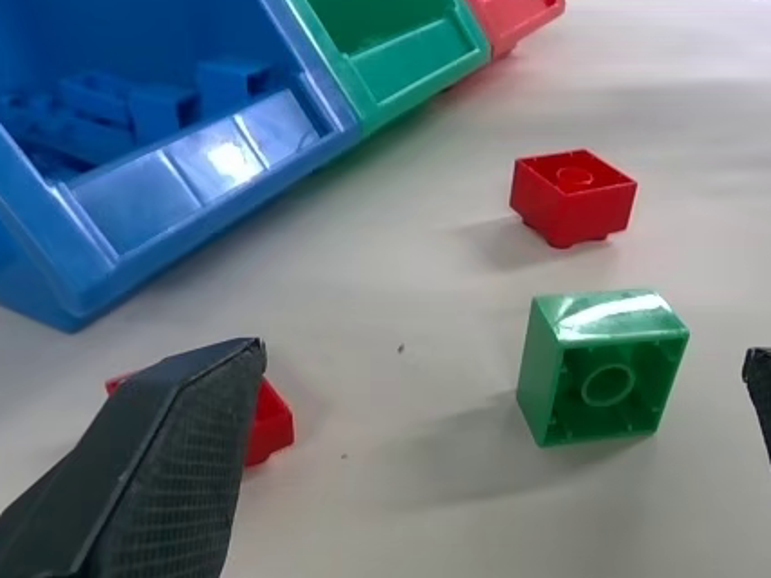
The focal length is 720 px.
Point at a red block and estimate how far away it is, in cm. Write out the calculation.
Position in the image: (567, 194)
Endpoints: (514, 208), (637, 189)
Size in the image = sqrt((637 - 514)^2 + (208 - 189)^2) = 124 px
Actual size: about 4.4 cm
Distance from the camera = focal length * actual size / size in the image = 720 * 4.4 / 124 = 25.5 cm
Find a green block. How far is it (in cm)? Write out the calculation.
Position in the image: (603, 351)
Endpoints: (521, 371), (680, 362)
Size in the image = sqrt((680 - 521)^2 + (371 - 362)^2) = 159 px
Actual size: about 3.7 cm
Distance from the camera = focal length * actual size / size in the image = 720 * 3.7 / 159 = 16.8 cm
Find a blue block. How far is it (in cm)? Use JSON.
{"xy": [98, 98], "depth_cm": 26.2}
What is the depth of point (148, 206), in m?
0.18
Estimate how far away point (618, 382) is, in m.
0.17
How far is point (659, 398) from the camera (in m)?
0.17
